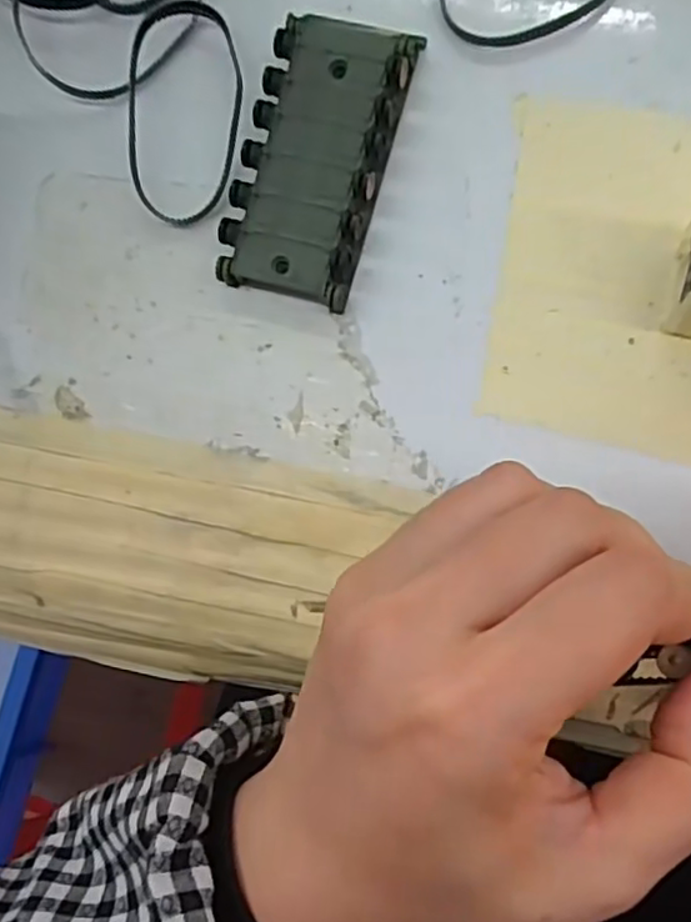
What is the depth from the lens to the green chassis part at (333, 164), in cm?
24.2
